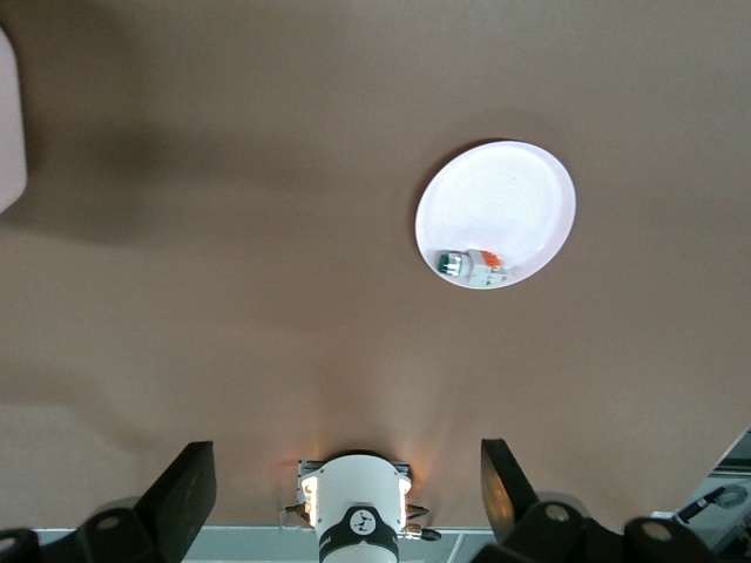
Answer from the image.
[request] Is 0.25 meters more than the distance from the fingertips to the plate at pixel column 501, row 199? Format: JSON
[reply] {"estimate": false}
